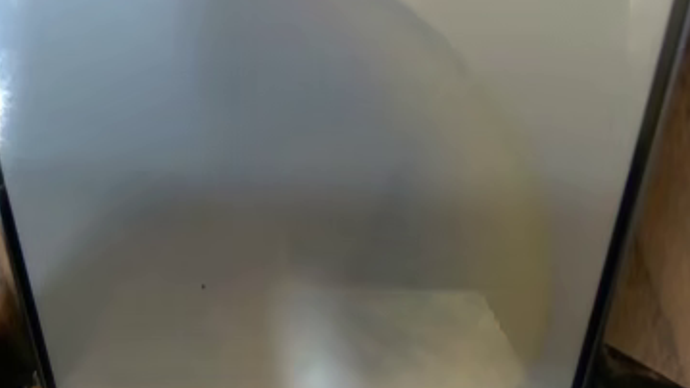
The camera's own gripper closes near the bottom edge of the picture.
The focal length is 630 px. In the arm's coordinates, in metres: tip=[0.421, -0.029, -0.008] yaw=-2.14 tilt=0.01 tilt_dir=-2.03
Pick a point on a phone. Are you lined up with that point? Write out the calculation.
Phone: at (321, 16)
Where the gripper would land: (289, 370)
Gap right in the picture ~ 0.003 m
Gap up in the picture ~ 0.054 m
Picture right, in the arm's axes = (cos(yaw), sin(yaw)) = (cos(-2.14), sin(-2.14)) = (-0.539, -0.842)
Picture up, in the arm's axes = (-sin(yaw), cos(yaw)) = (0.842, -0.539)
Move = gap right * picture right + gap up * picture up = 0.003 * (-0.539, -0.842) + 0.054 * (0.842, -0.539) = (0.044, -0.032) m
Target = tip + move = (0.421, -0.029) + (0.044, -0.032) = (0.465, -0.061) m
Length of the move = sqrt(0.044**2 + (-0.032)**2) = 0.054 m
Lined up (within 0.02 m)? 0.054 >= 0.02, so no
